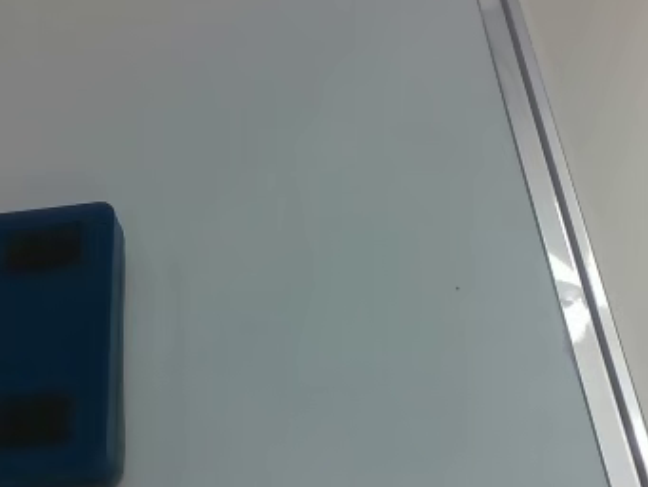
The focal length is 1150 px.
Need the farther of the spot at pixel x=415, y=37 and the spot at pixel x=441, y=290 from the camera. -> the spot at pixel x=415, y=37
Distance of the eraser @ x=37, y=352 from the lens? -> 397 mm
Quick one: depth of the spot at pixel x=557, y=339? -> 419 mm
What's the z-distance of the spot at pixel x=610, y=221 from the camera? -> 456 mm
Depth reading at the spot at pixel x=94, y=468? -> 369 mm
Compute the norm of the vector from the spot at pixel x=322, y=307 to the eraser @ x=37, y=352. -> 105 mm
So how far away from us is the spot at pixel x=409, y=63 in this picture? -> 518 mm
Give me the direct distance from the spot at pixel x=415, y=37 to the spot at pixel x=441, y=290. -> 144 mm
